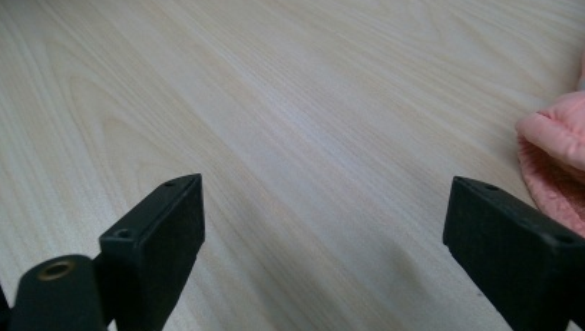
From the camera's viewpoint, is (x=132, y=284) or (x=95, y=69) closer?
(x=132, y=284)

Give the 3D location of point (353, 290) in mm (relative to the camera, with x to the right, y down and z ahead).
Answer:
(23, 47, 116)

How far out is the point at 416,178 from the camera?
0.136m

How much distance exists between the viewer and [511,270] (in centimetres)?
6.6

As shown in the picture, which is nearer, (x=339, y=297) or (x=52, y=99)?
(x=339, y=297)

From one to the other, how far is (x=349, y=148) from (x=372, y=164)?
13mm

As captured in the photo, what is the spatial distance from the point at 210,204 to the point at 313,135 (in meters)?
0.057

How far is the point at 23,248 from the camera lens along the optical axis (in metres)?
0.131

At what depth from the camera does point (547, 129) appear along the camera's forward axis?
0.112 m

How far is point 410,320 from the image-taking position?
110 mm

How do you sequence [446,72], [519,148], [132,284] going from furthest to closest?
[446,72]
[519,148]
[132,284]

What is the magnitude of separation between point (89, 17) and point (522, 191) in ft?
0.865

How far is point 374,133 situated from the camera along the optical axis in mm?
148

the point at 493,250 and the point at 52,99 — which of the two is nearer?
the point at 493,250

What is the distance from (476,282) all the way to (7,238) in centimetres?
17.9

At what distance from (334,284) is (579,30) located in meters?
0.194

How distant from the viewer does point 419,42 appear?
175 millimetres

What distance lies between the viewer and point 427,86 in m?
0.160

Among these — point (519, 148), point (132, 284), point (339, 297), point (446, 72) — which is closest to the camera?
point (132, 284)

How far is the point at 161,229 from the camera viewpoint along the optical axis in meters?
0.068

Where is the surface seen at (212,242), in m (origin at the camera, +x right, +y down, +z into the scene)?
(-0.033, 0.032, 0.128)

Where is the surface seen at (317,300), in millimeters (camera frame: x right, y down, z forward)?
(9, 50, 115)

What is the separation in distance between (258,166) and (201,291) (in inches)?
2.24
